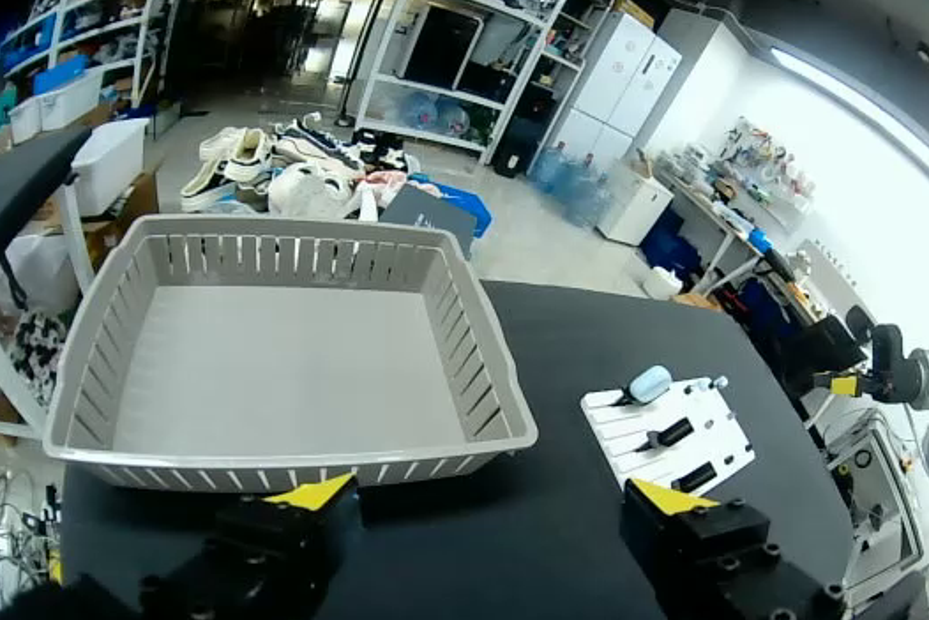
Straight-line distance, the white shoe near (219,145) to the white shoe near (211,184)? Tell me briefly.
Roughly 0.250 m.
